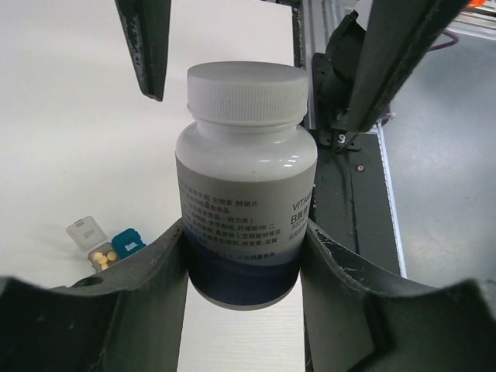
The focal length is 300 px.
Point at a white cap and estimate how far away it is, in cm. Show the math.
Location: (236, 93)
Edge pixels: (188, 93), (308, 93)
Size in pixels = 308 - 188 = 120 px
Physical size ≈ 3.6 cm
Distance = focal length × physical size / size in pixels = 300 × 3.6 / 120 = 9.0 cm
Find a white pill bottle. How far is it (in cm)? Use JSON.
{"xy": [246, 159], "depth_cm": 9.0}
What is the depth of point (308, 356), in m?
0.350
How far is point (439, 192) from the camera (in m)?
0.477
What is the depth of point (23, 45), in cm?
45.0
